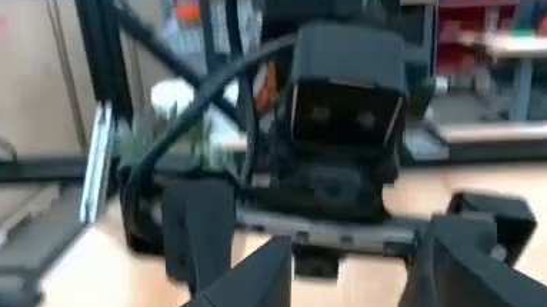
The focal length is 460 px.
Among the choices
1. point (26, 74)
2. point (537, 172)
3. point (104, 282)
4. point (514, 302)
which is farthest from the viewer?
point (26, 74)

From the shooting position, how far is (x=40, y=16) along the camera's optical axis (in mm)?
2636

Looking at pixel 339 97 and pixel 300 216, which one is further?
pixel 300 216

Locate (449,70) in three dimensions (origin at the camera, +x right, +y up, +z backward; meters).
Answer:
(1.625, 0.764, -4.161)

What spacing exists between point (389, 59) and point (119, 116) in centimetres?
49.5

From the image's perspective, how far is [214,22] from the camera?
97.96 inches

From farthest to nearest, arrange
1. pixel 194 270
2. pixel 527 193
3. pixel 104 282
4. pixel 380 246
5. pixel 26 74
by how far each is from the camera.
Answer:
pixel 26 74
pixel 527 193
pixel 104 282
pixel 380 246
pixel 194 270

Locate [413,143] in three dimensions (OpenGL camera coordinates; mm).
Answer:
(202, 14, -651)

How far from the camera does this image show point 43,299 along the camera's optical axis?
1.338 feet

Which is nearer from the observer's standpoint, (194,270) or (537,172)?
(194,270)

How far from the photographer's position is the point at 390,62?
18.4 cm

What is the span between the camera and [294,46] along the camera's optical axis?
0.192 meters

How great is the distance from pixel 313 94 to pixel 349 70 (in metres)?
0.017

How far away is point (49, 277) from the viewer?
1.440ft

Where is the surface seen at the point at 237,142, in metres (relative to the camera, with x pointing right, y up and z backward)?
(-0.050, 0.016, -0.680)

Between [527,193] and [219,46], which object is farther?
[219,46]

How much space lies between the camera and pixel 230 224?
0.611 feet

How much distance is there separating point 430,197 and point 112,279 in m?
0.352

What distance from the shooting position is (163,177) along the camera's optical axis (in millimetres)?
201

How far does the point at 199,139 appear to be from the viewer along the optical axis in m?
0.552

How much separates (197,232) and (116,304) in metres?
0.250

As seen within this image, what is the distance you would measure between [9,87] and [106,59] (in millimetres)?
1980

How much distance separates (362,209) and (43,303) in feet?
1.050
